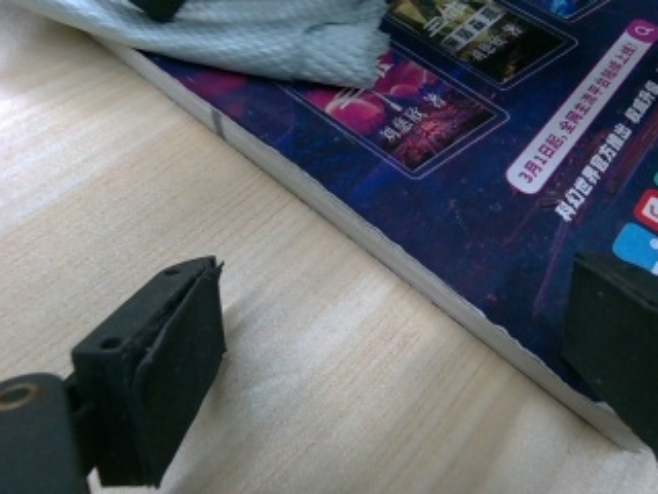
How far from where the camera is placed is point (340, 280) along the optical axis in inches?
4.49

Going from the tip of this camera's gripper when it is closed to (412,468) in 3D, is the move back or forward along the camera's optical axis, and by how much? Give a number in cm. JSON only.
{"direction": "back", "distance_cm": 1.9}

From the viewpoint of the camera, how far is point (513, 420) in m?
0.099

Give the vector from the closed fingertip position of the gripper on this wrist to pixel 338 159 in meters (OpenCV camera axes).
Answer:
(-0.014, -0.031, 0.006)

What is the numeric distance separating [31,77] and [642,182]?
185mm

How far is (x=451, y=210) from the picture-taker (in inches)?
4.44

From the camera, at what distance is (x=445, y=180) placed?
0.118 meters

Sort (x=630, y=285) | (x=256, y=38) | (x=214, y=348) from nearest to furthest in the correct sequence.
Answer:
(x=630, y=285) < (x=214, y=348) < (x=256, y=38)

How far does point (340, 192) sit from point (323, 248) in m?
0.015

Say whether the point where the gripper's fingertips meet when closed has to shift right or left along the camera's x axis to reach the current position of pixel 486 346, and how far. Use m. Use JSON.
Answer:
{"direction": "right", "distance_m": 0.022}

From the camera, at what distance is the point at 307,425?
9.8 centimetres

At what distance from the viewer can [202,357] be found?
0.082 meters

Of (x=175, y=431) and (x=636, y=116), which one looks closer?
(x=175, y=431)

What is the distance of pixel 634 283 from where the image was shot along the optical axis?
0.232 ft

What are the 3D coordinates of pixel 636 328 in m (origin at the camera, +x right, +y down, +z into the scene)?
(0.048, 0.013, 0.067)

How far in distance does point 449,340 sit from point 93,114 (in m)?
0.121

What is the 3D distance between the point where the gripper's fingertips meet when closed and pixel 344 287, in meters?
0.013

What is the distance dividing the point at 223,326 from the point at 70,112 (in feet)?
0.282

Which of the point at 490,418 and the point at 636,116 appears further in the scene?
the point at 636,116

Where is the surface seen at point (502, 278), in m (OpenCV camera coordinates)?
(0.041, 0.008, 0.104)

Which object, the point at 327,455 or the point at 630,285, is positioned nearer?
the point at 630,285

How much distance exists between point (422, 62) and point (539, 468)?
118mm

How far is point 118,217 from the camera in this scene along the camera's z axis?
121 mm

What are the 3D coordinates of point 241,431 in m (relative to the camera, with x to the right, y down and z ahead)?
(-0.019, 0.040, 0.097)

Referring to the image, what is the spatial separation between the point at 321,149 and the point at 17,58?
4.14 inches

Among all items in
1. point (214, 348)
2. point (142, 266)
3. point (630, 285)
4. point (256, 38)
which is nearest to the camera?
point (630, 285)

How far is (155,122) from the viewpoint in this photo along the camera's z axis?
13.6 centimetres
